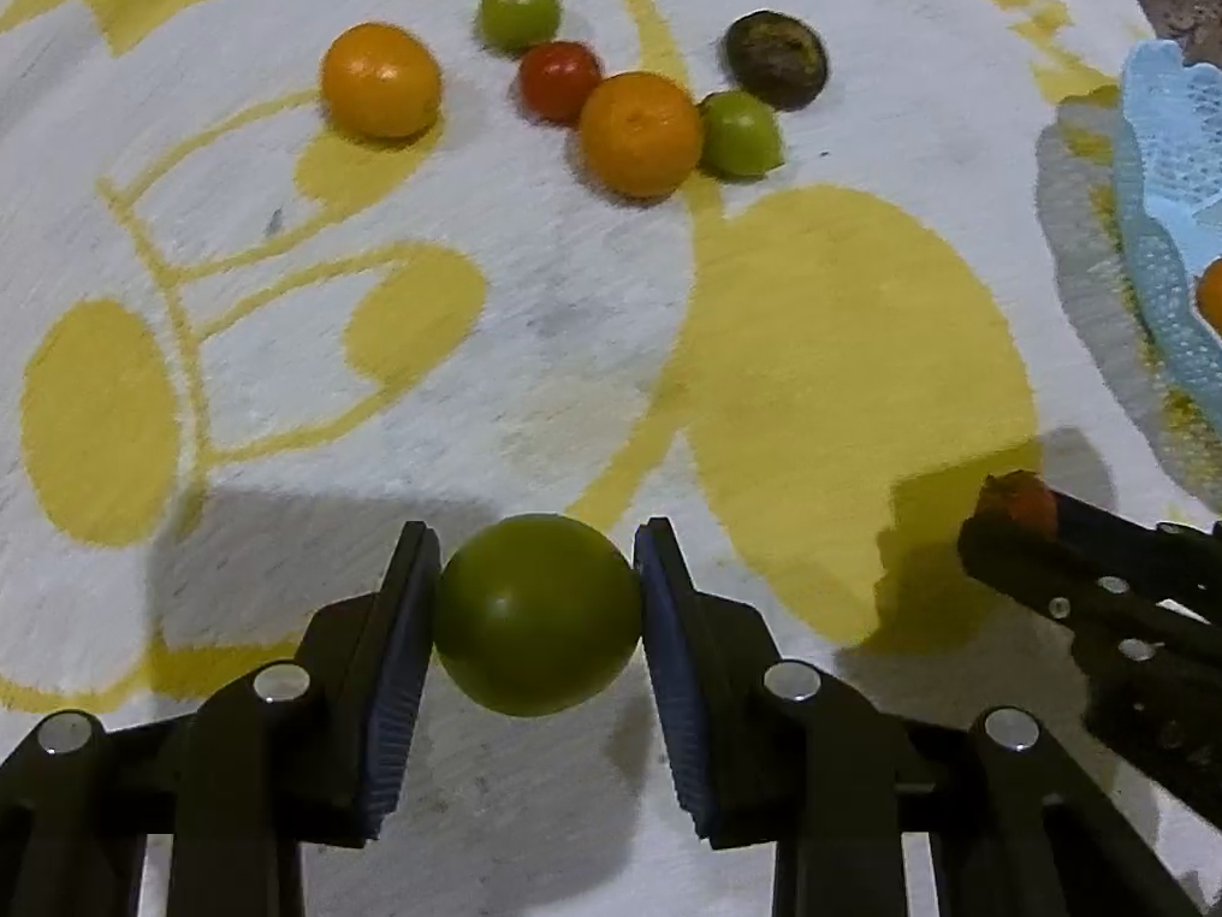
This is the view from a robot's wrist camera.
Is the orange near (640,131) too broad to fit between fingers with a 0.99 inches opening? Yes.
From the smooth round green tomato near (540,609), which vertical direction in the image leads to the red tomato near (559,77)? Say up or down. Up.
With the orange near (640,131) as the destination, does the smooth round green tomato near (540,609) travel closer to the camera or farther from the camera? Farther.
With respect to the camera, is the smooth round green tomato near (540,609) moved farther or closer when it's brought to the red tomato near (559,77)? Farther.
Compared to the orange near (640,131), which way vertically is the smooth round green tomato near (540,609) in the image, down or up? Down.
